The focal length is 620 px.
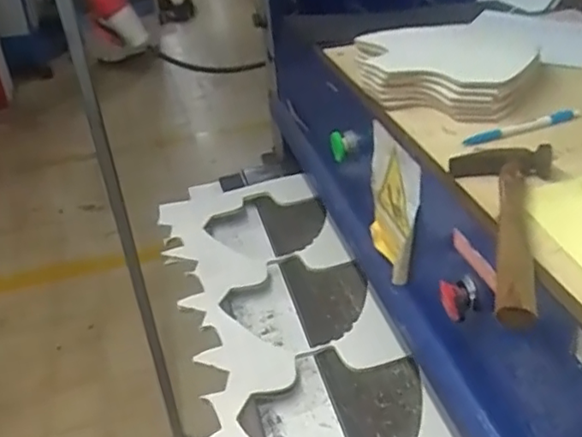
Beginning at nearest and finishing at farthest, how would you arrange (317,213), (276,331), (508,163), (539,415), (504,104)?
(539,415)
(508,163)
(504,104)
(276,331)
(317,213)

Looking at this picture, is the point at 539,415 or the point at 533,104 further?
the point at 533,104

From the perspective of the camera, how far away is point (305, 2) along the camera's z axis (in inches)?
44.57

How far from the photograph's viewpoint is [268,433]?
0.772 meters

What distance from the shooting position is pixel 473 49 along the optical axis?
892mm

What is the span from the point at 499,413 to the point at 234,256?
0.588m

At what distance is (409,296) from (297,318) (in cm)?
25.6

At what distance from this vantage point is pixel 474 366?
57.9 cm

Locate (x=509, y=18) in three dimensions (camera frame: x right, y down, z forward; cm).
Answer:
(32.7, -29.8, 93.1)

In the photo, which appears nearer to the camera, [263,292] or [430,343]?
[430,343]

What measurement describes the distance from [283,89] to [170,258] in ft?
1.353

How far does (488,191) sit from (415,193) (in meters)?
0.098

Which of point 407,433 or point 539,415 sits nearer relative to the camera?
point 539,415

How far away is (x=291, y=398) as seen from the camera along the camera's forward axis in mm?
804

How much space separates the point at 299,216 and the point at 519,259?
67.6 centimetres

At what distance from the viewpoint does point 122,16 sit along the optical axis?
1.138 meters

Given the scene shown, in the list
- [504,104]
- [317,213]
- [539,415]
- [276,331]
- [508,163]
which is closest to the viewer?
[539,415]

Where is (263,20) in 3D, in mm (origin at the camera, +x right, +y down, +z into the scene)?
(-52, -368, 1156)

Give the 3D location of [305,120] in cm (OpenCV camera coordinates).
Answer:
(2.5, -17.2, 109.3)

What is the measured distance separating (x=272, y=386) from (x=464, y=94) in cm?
42.4

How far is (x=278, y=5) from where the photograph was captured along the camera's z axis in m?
1.149

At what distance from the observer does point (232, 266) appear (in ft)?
3.338

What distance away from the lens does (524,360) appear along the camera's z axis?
0.484m
